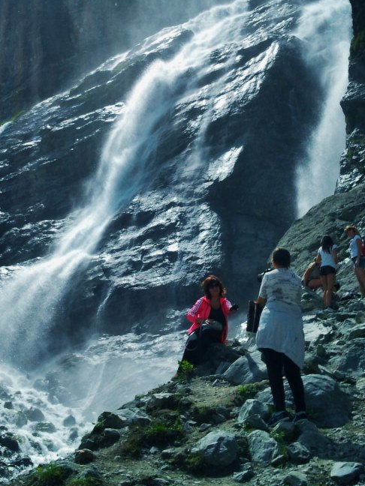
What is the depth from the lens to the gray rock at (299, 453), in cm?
754.7
